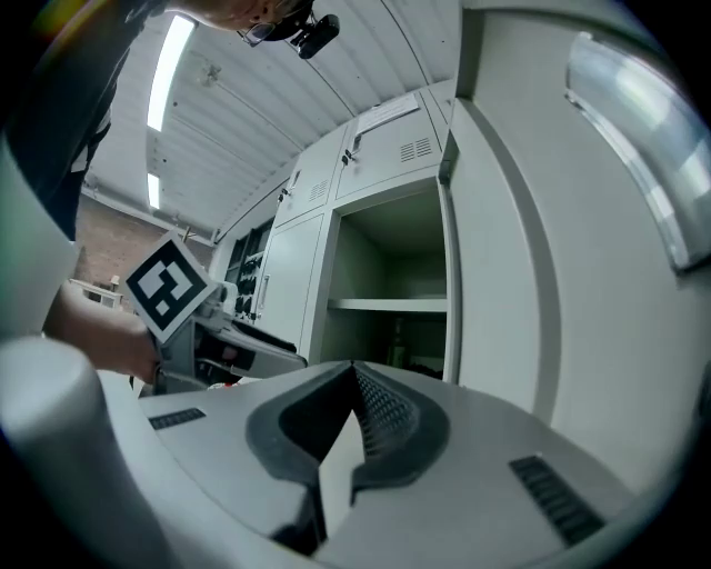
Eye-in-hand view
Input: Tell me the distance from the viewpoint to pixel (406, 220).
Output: It's roughly 401 mm from the lens.
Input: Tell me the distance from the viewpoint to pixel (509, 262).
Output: It's roughly 96 mm from the lens.
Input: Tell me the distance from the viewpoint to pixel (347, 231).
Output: It's roughly 440 mm from the lens.
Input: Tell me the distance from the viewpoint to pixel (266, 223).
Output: It's roughly 2699 mm from the lens.
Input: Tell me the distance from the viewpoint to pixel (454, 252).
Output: It's roughly 210 mm from the lens.
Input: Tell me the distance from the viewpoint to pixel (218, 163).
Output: It's roughly 1613 mm from the lens.
